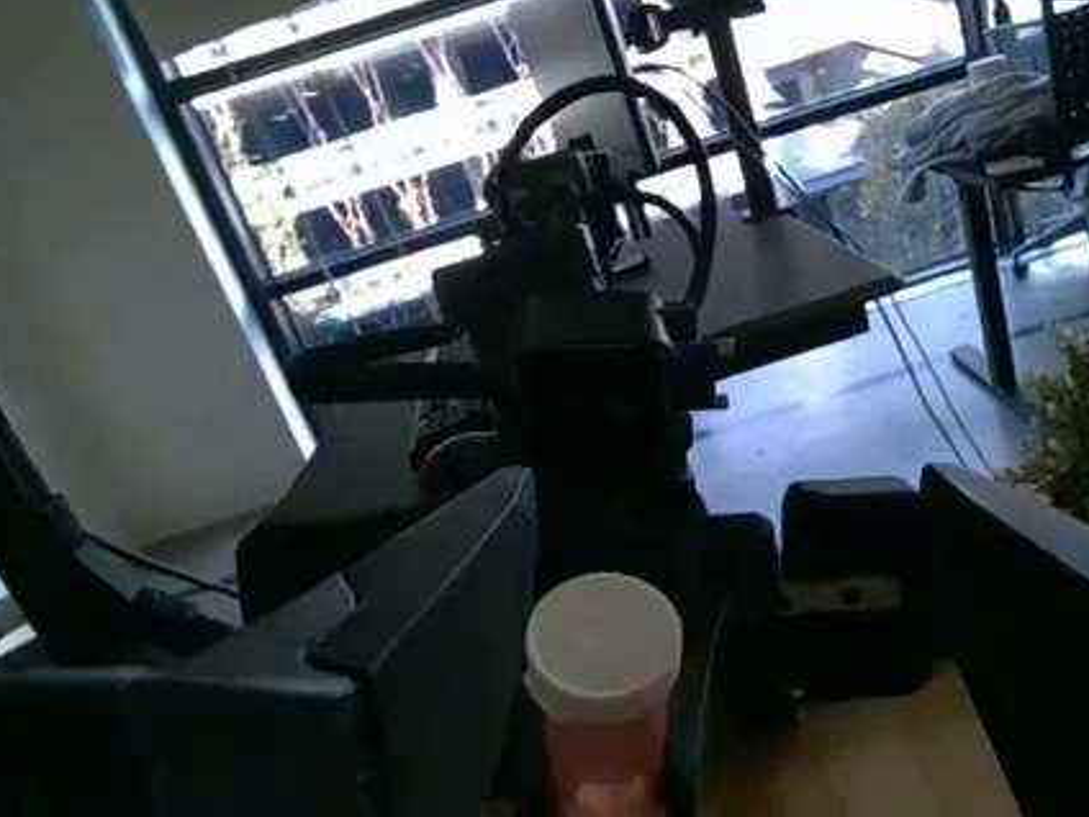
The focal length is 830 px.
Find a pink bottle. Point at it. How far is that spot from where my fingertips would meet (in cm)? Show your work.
Where the fingertips would meet: at (742, 495), depth ~ 10.9 cm
Pink bottle: at (602, 635), depth ~ 14.1 cm
Ahead = object depth - fingertip depth = 14.1 - 10.9 = 3.2 cm
Right of the fingertips ~ -2.1 cm
Down from the fingertips ~ 2.9 cm
Total distance = sqrt(ahead**2 + right**2 + down**2) = sqrt(3.2**2 + (-2.1)**2 + 2.9**2) = 4.8 cm
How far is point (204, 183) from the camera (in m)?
3.091
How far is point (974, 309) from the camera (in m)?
3.283
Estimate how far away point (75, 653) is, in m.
0.497
